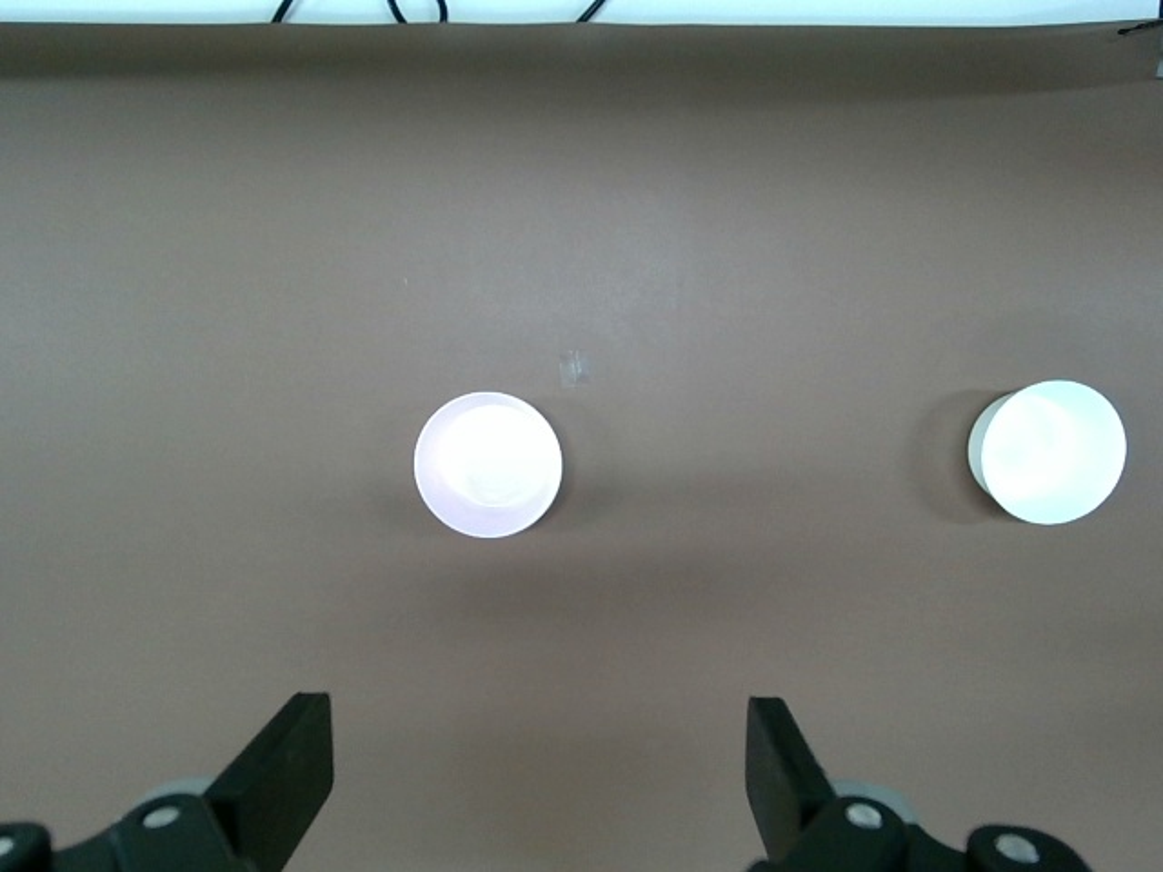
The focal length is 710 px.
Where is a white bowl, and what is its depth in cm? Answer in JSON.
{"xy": [486, 449], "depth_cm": 60.5}
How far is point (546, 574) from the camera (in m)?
0.620
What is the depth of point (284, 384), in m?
0.603
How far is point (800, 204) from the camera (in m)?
0.588
